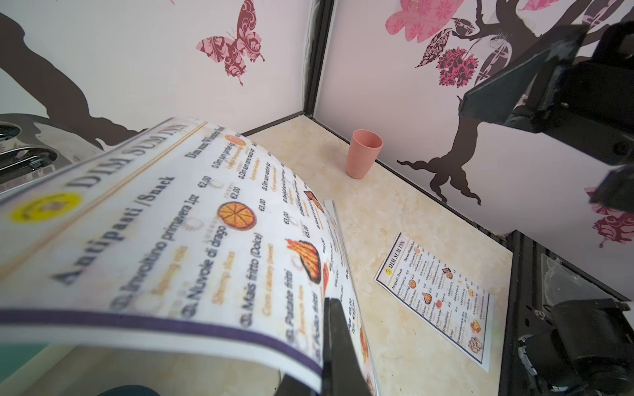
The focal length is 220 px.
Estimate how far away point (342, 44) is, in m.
0.665
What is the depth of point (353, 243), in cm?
46.2
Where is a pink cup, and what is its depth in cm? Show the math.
Location: (368, 138)
Edges: (348, 151), (376, 158)
Apparent span = sqrt((376 - 348)**2 + (158 - 151)**2) = 29 px
True span ~ 6.9 cm
Depth = focal length * true span / apparent span = 220 * 6.9 / 29 = 52.3 cm
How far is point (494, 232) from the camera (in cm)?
63.1
